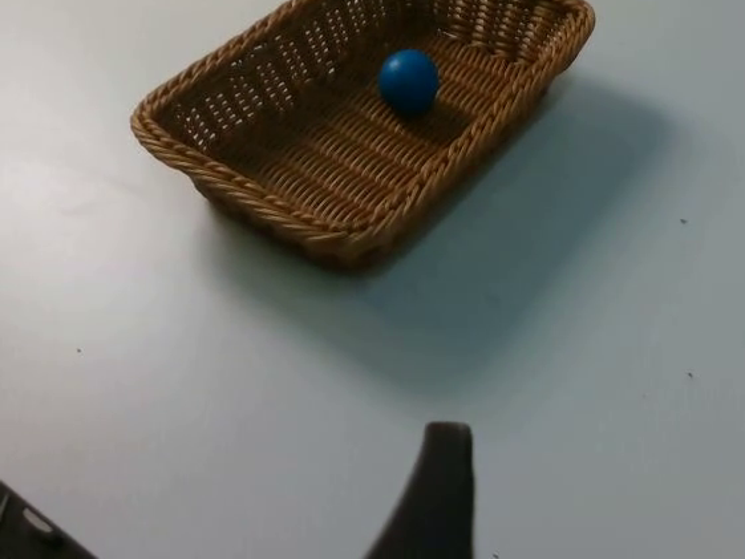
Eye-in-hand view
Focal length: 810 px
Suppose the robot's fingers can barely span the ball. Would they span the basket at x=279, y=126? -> no
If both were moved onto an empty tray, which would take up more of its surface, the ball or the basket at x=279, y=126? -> the basket
